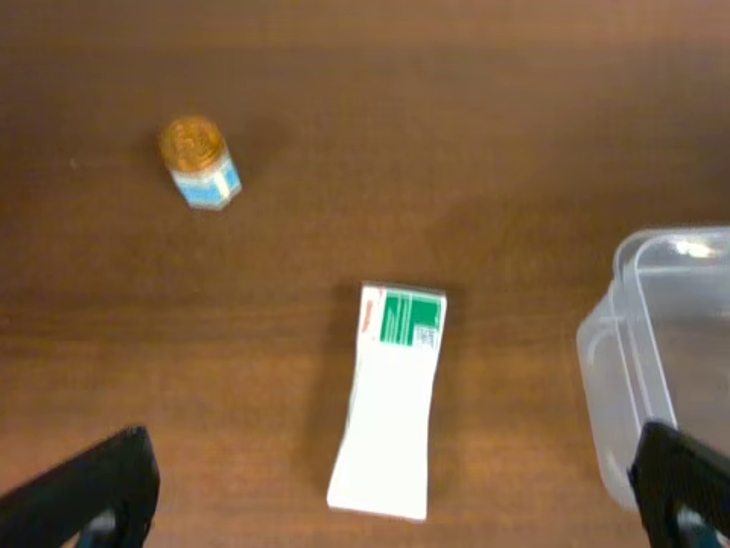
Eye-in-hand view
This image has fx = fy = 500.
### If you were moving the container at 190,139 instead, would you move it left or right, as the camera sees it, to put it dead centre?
right

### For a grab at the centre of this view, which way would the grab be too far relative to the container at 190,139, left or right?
right

